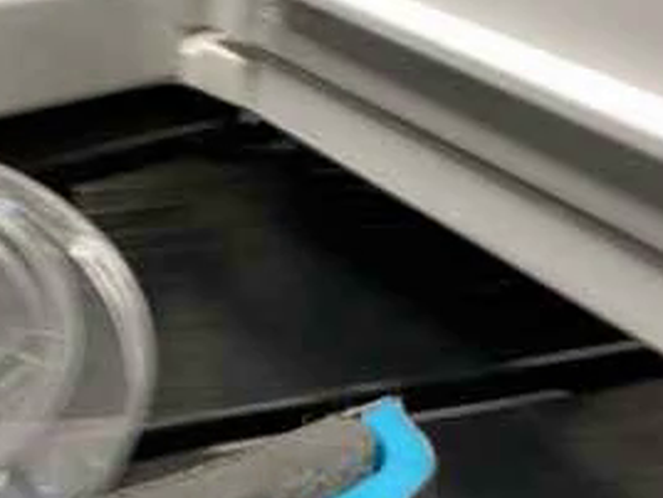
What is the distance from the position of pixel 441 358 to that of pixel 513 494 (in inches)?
2.06

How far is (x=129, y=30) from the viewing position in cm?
32.5

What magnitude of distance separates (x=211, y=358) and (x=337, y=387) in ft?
0.109

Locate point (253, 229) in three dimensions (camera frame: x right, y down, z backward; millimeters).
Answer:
(-24, -6, -339)

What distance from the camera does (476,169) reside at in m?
0.266

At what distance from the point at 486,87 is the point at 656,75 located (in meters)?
0.044

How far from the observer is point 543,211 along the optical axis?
0.823 feet

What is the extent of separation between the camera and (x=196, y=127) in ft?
1.130

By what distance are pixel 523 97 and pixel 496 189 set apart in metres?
0.028

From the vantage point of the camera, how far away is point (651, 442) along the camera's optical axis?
0.263m

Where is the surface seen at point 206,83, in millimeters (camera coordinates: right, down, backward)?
(-38, -51, -341)

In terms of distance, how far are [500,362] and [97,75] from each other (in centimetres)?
14.2

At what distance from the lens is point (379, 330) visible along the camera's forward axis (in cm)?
29.6

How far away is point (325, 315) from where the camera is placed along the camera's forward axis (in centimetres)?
30.0

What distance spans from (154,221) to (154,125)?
0.097 feet

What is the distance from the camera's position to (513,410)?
271 mm

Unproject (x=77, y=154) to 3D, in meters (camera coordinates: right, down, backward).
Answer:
(-0.074, -0.027, -0.319)

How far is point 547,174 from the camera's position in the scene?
0.245 m
